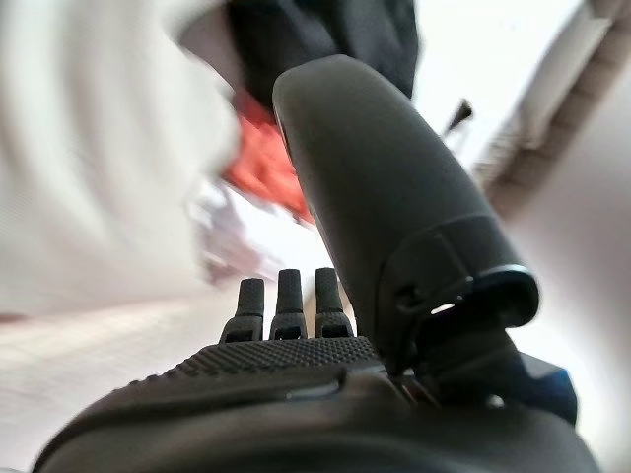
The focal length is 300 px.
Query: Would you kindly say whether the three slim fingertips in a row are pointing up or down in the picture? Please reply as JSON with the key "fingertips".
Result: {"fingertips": "up"}
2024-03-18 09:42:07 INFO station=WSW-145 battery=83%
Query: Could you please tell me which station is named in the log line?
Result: The station named is WSW-145.
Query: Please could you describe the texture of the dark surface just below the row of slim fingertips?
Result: It has a fine, bumpy, grid-like texture.
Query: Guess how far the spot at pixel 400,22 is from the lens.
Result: 33.7 cm
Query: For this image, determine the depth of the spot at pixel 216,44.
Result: 23.1 cm
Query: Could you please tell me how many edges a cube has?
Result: A cube has 12 edges.
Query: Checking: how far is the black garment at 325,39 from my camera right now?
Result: 28.1 cm
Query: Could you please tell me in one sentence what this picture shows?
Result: It shows a close view of a black robotic hand, with blurred white, red and black shapes that look like fabric behind it.
